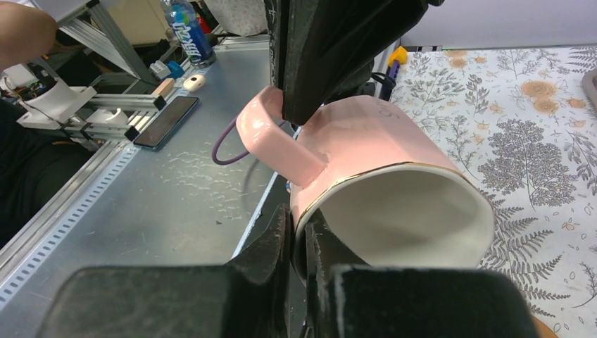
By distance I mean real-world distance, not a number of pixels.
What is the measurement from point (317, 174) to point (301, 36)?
0.179 feet

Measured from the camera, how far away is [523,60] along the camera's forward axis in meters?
0.531

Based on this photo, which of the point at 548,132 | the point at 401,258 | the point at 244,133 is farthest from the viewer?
the point at 548,132

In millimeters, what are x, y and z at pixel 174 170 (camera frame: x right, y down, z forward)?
(-238, -5, 573)

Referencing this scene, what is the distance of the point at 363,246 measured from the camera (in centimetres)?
16.4

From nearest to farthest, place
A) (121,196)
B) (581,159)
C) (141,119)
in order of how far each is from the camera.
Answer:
(581,159) < (121,196) < (141,119)

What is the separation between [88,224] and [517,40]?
0.915 metres

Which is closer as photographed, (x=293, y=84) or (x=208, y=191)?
(x=293, y=84)

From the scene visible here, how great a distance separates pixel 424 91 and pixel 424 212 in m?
0.453

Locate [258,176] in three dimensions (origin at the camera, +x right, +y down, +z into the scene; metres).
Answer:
(-0.072, 0.006, 0.507)

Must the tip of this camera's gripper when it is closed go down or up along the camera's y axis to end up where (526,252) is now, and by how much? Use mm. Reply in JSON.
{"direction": "down", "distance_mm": 71}

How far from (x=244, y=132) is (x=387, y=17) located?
8.3 centimetres

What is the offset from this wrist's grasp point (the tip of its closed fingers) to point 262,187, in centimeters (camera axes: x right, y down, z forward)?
(-6.1, 0.6, 34.0)

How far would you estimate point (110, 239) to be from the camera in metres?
0.500

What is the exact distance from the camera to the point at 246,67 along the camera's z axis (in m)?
0.764

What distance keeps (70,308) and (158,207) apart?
537mm

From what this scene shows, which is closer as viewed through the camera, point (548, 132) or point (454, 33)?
point (548, 132)

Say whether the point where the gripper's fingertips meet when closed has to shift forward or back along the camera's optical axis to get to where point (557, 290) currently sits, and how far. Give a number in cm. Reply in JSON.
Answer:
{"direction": "forward", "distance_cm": 15.6}

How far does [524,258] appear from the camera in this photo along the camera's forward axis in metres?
0.331

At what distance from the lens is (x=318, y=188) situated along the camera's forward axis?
11.6 cm

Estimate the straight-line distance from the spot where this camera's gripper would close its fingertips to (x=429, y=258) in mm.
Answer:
69

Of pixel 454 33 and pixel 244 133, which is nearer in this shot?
pixel 244 133

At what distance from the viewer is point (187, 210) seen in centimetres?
49.7

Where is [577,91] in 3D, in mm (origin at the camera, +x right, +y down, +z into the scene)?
(421, -123, 459)

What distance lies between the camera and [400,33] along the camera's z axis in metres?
0.139

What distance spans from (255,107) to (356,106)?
2.22 inches

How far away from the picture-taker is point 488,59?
0.557 metres
